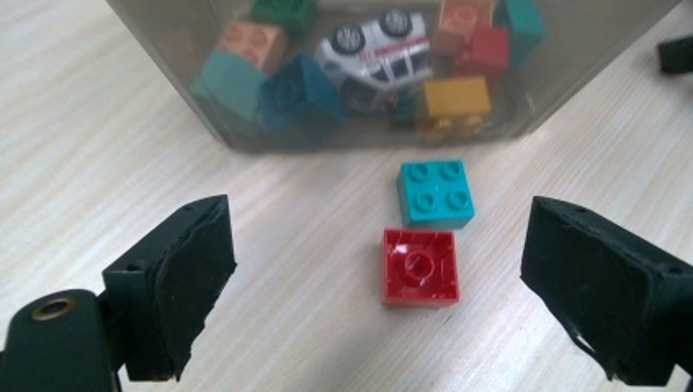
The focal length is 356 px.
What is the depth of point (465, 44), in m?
0.131
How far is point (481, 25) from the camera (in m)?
0.122
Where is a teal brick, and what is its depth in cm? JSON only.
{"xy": [437, 193], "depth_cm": 17.5}
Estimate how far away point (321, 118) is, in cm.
17.3
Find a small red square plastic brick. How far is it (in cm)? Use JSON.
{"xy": [421, 266], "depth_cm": 16.1}
